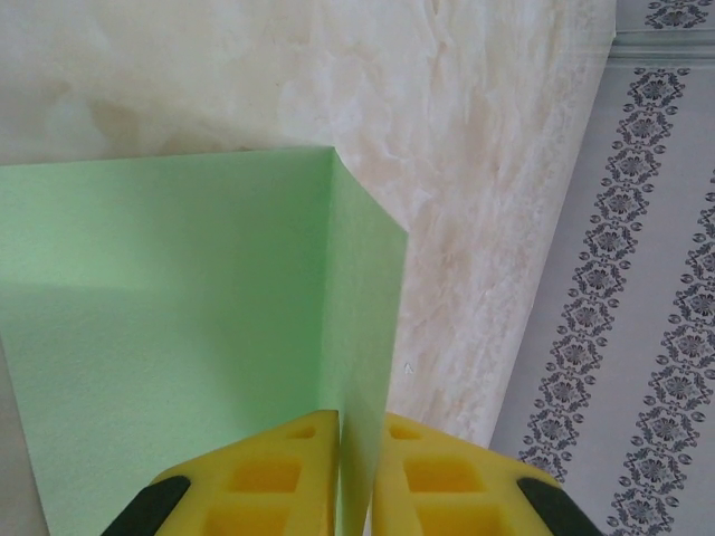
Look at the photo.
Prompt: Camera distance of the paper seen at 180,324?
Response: Looks like 10.9 centimeters.

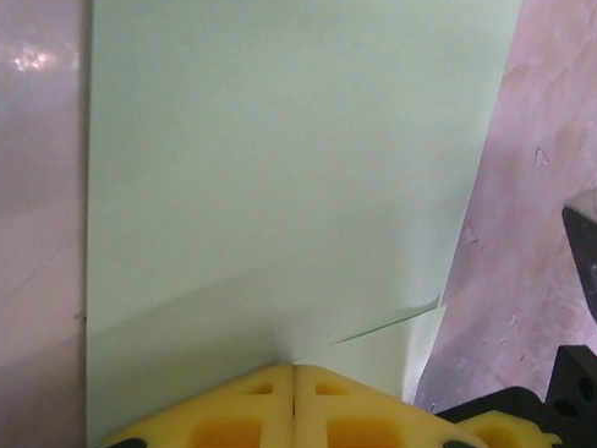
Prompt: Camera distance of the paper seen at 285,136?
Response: Looks like 7.6 centimeters.

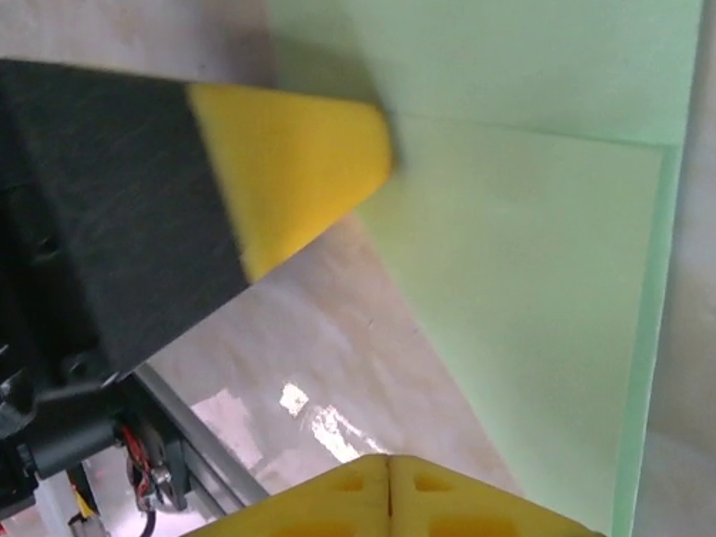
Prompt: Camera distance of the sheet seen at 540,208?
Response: Looks like 9.6 centimeters.

